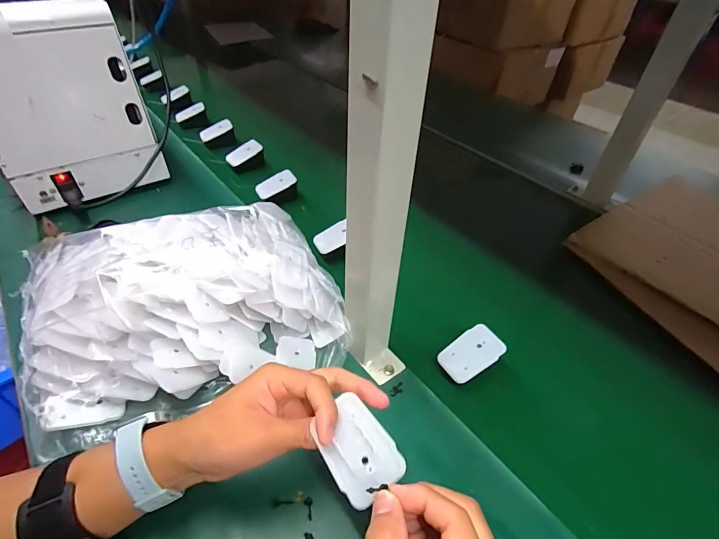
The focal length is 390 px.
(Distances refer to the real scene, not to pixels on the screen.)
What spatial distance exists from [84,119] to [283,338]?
0.466m

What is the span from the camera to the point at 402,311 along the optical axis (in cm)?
73.7

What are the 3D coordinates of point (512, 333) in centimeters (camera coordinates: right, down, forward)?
(26.2, 10.9, 66.4)

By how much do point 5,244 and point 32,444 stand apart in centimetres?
42.9

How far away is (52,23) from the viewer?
501 mm

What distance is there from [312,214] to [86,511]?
1.559 ft

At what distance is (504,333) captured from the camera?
2.197ft

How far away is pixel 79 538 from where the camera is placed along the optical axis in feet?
0.901

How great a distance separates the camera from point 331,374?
32.9 cm

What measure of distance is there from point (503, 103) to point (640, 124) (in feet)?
2.298

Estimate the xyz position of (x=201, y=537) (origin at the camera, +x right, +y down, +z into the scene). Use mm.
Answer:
(-130, 221, 319)

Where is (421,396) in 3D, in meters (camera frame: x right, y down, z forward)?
(0.066, 0.136, 0.415)

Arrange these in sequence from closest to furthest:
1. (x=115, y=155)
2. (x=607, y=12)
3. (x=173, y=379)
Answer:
(x=173, y=379) < (x=115, y=155) < (x=607, y=12)

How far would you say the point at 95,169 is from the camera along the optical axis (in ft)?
2.036

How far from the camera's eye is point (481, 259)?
69.1 cm

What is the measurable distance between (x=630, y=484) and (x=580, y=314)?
23.4cm

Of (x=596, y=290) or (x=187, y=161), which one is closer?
(x=596, y=290)

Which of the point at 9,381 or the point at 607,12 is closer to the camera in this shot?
the point at 9,381

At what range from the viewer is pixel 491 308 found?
2.235ft

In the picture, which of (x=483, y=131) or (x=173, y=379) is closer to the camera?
(x=173, y=379)

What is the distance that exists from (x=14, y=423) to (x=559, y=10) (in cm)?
185.5

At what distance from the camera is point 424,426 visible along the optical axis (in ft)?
1.288

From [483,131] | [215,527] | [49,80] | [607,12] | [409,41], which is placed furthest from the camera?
[607,12]
